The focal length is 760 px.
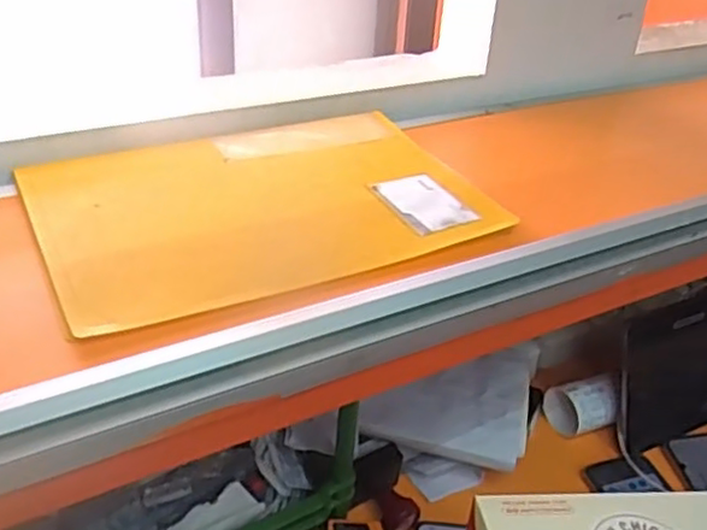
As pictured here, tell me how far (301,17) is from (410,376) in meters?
2.16

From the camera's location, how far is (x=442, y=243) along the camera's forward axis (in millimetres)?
581

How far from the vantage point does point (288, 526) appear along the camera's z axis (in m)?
0.69

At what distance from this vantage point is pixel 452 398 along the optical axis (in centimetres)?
80.0

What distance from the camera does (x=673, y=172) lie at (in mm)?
792

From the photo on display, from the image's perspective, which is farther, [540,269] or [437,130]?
[437,130]

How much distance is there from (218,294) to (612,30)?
0.62 meters

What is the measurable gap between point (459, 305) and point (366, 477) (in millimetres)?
320

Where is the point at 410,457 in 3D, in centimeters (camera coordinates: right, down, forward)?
(6.1, 20.7, 82.1)

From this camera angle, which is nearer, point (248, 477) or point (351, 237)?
point (351, 237)

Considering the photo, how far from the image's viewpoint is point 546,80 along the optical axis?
0.87 metres

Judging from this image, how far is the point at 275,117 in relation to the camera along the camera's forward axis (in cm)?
74.2

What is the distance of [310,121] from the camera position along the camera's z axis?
74.4 centimetres

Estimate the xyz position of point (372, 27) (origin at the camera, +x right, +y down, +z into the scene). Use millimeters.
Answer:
(67, -828, 2650)

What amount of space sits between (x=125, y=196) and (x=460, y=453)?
41.4 cm

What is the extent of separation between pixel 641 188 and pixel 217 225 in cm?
45.6

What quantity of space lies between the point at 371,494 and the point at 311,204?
326 mm

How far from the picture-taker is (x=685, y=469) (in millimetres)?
818

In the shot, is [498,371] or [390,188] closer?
[390,188]

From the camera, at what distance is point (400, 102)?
790 millimetres

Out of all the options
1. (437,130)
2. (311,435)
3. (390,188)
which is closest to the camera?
(390,188)

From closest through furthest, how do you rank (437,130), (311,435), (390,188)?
(390,188) → (311,435) → (437,130)

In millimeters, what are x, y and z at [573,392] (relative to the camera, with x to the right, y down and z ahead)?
(247, 142, 848)
